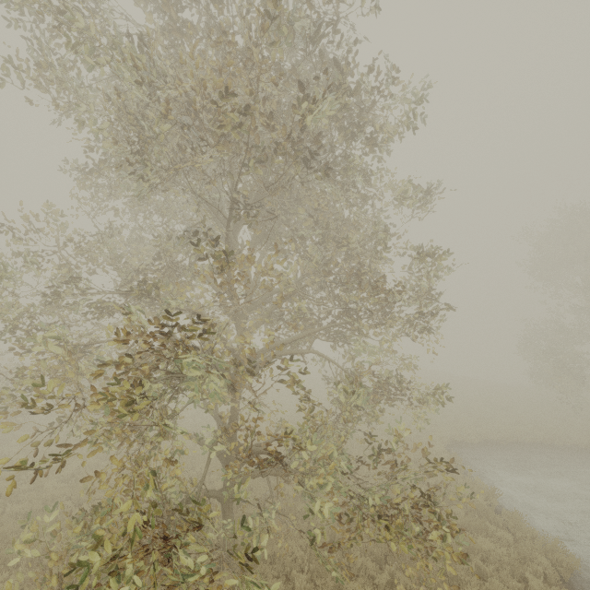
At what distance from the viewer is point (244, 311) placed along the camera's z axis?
517 centimetres

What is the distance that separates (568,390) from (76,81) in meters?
30.3

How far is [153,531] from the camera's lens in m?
3.87

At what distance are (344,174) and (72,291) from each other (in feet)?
23.1

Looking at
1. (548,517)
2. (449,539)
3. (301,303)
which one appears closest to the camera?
(449,539)

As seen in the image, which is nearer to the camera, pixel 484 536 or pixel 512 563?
pixel 512 563

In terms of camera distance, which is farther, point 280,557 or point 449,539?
point 280,557

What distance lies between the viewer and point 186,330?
3.31 meters

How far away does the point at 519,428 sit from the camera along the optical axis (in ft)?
62.3

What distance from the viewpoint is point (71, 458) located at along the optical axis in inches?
520

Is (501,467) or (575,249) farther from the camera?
(575,249)

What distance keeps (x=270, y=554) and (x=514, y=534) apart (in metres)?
8.23

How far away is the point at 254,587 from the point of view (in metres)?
3.28

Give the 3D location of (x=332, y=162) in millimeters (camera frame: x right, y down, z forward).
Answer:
(877, -3108, 6930)

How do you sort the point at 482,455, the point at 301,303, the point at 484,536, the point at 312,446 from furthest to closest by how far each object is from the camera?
the point at 482,455 > the point at 484,536 > the point at 301,303 > the point at 312,446

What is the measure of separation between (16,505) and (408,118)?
15655 millimetres

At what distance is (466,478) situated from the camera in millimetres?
12758

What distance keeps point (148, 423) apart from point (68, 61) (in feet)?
25.0

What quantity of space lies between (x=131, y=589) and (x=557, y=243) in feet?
109

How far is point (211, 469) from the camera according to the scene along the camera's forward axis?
40.7 feet
